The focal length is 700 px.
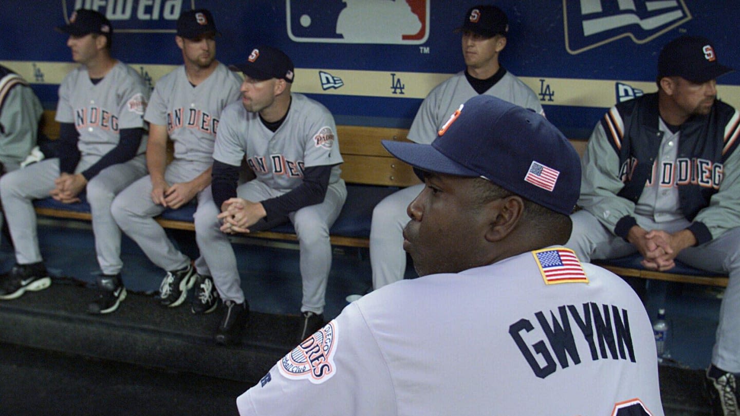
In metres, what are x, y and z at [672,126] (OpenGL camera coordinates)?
(1.17, 0.32, -2.71)

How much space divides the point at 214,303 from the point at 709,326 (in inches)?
85.5

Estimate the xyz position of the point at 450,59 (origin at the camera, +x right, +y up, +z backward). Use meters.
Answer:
(0.38, 0.70, -3.30)

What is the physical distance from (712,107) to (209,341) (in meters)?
2.21

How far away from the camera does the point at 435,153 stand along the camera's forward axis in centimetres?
106

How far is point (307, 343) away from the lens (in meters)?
1.00

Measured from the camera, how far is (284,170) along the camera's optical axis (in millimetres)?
3109

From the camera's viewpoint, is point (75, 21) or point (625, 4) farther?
point (75, 21)

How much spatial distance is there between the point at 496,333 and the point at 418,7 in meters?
2.64

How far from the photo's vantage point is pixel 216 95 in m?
3.38

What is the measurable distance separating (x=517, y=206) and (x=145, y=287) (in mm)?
2926

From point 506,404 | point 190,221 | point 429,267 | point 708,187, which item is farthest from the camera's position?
point 190,221

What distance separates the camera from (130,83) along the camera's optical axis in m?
3.58

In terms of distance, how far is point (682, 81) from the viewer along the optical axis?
2570mm

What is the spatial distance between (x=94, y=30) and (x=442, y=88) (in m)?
1.82

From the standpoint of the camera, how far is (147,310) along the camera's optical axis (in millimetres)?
3238

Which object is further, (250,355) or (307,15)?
(307,15)

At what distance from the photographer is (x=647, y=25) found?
299cm

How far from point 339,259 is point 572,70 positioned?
1439mm

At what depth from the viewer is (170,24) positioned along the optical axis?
3.76m

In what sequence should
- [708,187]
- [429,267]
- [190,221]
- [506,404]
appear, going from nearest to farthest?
1. [506,404]
2. [429,267]
3. [708,187]
4. [190,221]

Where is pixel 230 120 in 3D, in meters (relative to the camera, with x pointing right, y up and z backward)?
(-0.62, 0.39, -3.13)

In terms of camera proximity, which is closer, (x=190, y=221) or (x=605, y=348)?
(x=605, y=348)
